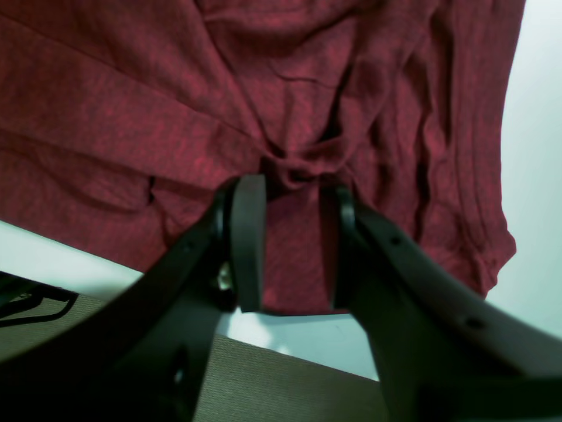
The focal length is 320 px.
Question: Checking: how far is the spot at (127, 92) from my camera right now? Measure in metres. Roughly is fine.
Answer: The depth is 0.16m.

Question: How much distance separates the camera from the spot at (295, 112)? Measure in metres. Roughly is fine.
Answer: Estimated at 0.15m.

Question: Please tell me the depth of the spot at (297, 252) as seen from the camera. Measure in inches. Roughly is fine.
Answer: That's 7in.

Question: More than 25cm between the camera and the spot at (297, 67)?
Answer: no

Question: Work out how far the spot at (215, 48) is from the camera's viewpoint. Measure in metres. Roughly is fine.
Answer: It's 0.15m away.

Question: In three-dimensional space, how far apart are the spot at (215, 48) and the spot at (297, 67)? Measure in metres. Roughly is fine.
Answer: About 0.04m apart.

